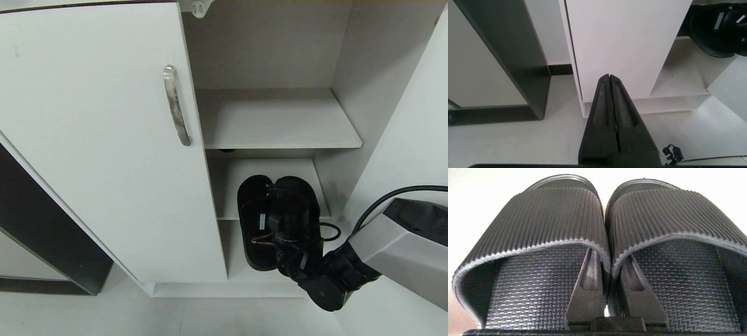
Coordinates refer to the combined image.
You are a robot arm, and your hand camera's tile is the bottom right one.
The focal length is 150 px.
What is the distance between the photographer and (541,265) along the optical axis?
0.479ft

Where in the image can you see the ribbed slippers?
(550,219)

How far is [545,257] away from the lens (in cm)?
15.2
